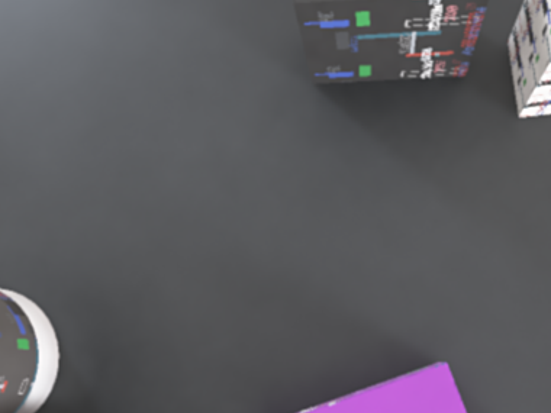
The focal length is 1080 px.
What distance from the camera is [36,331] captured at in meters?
0.641

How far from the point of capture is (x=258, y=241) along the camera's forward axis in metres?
0.672

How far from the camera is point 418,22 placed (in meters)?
0.565

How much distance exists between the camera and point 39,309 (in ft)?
2.222

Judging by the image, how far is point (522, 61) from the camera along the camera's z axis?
0.629 m

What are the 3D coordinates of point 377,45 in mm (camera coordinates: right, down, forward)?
(57, -90, 604)

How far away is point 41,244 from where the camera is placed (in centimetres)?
68.5

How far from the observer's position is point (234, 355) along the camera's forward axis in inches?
26.13

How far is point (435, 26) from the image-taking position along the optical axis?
0.573 metres

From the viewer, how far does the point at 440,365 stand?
1.899 ft
